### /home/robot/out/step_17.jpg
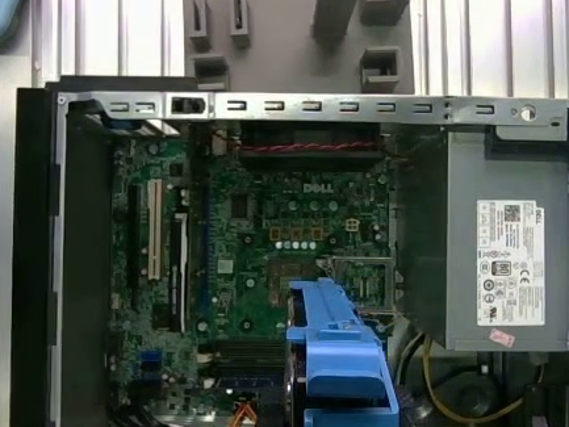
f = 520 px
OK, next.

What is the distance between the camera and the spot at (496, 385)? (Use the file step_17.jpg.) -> 465 mm.
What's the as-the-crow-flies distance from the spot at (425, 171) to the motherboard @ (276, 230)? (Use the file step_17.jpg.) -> 143 mm.
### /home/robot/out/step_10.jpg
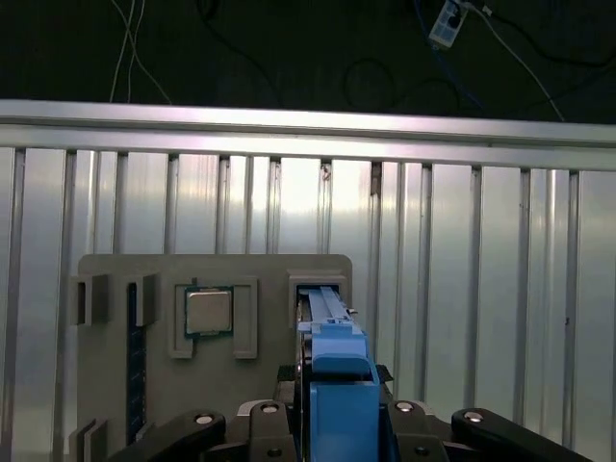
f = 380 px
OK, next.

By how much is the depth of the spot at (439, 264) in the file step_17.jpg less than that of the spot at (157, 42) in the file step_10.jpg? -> 800 mm.
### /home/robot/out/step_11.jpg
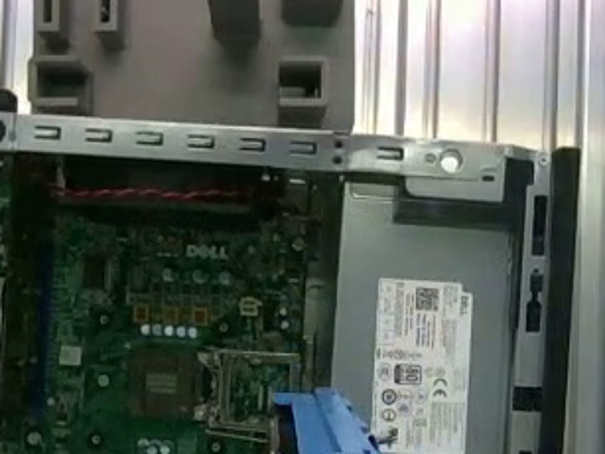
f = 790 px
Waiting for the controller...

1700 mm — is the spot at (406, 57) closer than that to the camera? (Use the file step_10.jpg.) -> Yes.
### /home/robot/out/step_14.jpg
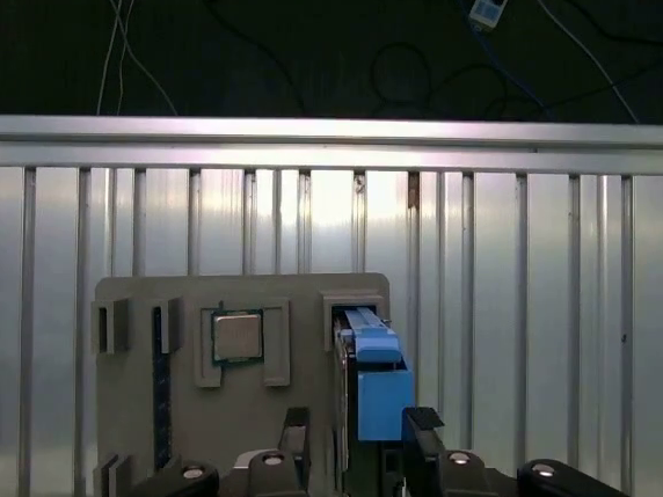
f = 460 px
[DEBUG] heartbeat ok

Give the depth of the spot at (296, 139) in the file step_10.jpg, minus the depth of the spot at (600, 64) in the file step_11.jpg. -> -230 mm.
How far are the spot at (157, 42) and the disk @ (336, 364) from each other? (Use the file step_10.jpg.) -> 1270 mm.
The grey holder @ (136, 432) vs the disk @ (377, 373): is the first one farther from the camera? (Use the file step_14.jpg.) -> Yes.
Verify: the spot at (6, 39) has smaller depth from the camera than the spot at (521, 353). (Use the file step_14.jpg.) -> No.
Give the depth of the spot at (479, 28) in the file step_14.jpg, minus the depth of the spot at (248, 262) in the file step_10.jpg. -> 896 mm.
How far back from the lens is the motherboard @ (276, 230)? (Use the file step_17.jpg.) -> 453 mm.
